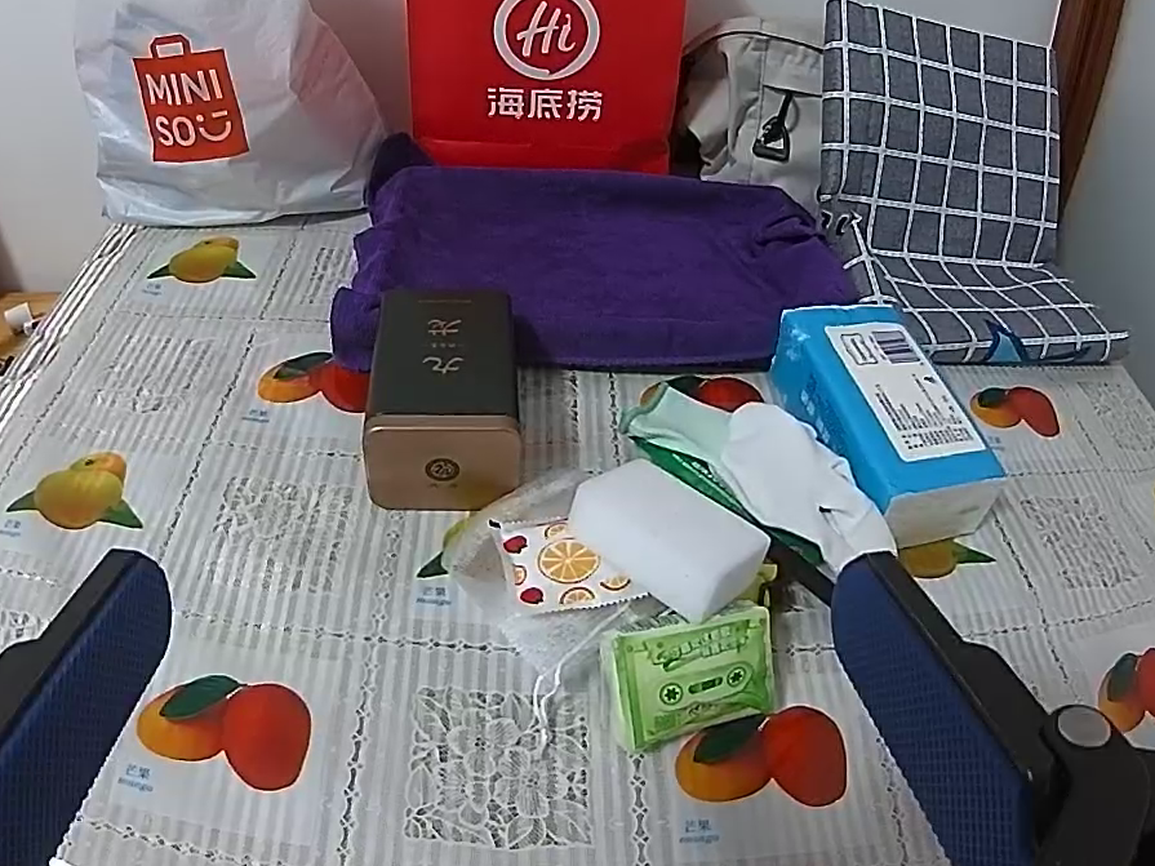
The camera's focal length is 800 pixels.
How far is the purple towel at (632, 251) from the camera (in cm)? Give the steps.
True size: about 36.2 cm
Edges: (356, 253), (830, 251)
Size in the image = sqrt((830 - 356)^2 + (253 - 251)^2) = 474 px
Depth = focal length * true size / size in the image = 800 * 36.2 / 474 = 61.1 cm
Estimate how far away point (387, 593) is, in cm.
37.9
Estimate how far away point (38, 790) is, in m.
0.066
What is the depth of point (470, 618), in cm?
37.0
